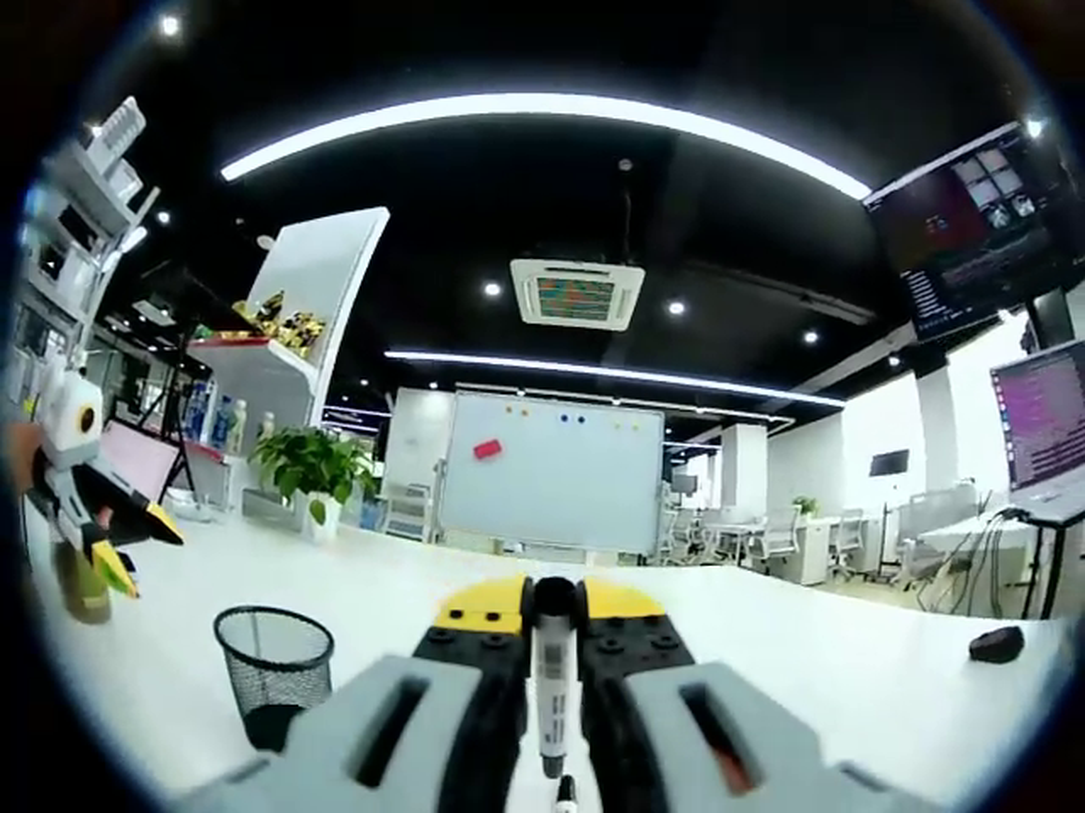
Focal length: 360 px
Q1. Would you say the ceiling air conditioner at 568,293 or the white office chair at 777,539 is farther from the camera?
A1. white office chair

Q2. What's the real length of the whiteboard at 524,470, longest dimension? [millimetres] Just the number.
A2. 872

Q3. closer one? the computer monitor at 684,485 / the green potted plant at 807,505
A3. green potted plant

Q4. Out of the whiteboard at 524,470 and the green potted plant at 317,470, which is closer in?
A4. green potted plant

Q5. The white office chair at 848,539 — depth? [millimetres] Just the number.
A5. 3112

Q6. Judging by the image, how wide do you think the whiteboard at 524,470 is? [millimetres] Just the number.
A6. 578

